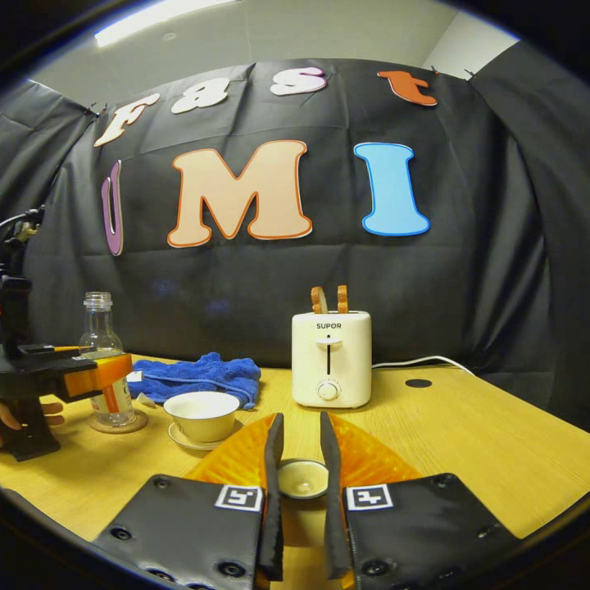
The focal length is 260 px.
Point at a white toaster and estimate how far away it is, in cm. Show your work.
Location: (331, 359)
Edges: (291, 359), (371, 359)
Span in the image = 371 − 291 = 80 px
Actual span ≈ 12.6 cm
Distance = focal length × actual span / span in the image = 260 × 12.6 / 80 = 41.0 cm
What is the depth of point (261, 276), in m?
0.62
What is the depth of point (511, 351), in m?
0.54
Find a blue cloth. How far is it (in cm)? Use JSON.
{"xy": [211, 374], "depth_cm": 40.8}
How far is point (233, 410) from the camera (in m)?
0.26
